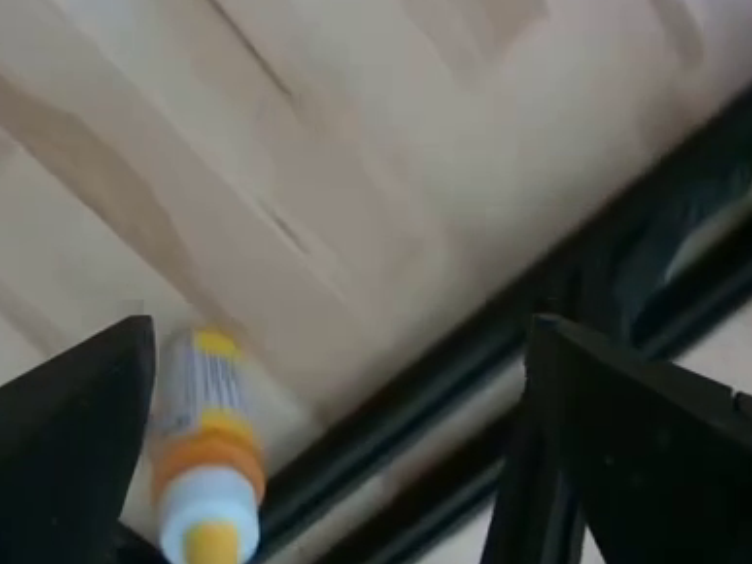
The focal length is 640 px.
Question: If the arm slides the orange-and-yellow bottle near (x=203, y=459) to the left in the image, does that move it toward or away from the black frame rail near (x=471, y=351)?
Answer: away from

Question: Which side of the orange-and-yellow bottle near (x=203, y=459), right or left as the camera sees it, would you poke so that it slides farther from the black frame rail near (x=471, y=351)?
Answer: right

